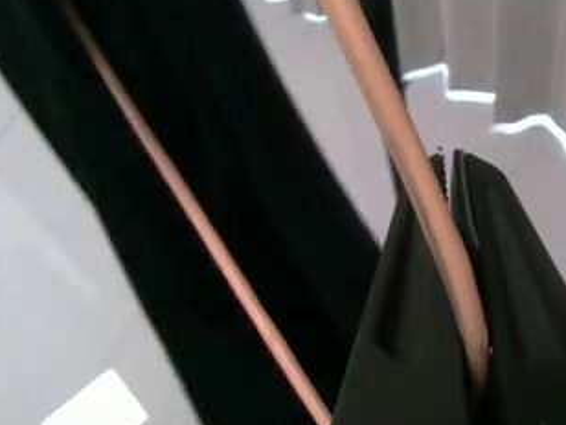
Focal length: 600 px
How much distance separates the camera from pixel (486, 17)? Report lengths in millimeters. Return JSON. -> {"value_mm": 1388}
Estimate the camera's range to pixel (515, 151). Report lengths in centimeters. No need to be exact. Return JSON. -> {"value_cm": 144}
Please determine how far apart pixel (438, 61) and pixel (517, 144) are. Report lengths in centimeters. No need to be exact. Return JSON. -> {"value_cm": 36}
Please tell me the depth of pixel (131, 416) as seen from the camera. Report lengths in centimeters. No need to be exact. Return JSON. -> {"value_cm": 127}
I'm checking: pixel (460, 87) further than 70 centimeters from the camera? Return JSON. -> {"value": true}
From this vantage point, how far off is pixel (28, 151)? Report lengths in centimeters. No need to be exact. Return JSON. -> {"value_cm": 190}
